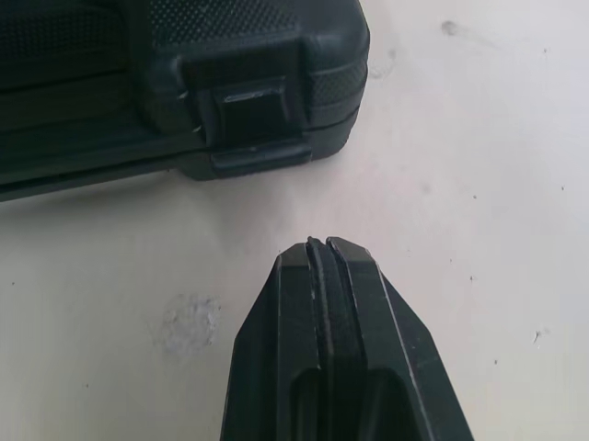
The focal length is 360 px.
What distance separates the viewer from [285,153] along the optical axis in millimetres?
127

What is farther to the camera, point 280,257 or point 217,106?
point 217,106

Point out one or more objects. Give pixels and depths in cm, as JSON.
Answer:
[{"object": "latch", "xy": [253, 115], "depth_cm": 10.6}]

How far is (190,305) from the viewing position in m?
0.123

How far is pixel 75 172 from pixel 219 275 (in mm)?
56

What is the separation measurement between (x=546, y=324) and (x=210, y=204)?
0.123m

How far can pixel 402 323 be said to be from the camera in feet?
0.209

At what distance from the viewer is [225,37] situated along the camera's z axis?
9.0cm

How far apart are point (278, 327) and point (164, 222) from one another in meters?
0.084

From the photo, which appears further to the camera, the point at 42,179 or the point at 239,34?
the point at 42,179

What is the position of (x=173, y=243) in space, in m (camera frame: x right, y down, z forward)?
(-0.043, 0.008, 0.129)

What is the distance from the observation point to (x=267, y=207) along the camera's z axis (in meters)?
0.133

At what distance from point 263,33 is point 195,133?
0.035m

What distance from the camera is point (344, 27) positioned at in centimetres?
9.4

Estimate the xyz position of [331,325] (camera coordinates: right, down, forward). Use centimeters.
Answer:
(0.7, 1.8, 6.2)

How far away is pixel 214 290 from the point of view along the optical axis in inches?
4.91

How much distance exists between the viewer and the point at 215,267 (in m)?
0.127

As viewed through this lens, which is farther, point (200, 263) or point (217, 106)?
point (200, 263)
